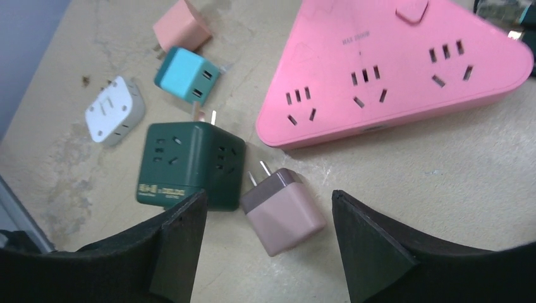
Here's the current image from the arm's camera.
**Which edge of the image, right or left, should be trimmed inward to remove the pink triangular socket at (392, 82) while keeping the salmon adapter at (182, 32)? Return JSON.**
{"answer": "right"}

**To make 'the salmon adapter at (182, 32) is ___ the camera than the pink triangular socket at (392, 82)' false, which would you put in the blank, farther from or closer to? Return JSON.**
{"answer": "closer to"}

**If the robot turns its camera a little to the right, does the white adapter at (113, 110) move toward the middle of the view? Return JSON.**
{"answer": "no"}

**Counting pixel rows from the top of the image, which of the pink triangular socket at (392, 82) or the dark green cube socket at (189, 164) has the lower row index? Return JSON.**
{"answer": "the pink triangular socket"}

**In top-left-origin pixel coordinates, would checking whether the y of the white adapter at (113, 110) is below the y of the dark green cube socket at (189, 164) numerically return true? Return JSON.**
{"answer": "yes"}

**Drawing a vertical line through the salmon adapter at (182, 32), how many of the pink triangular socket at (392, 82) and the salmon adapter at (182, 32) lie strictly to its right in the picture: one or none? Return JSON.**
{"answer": "one"}

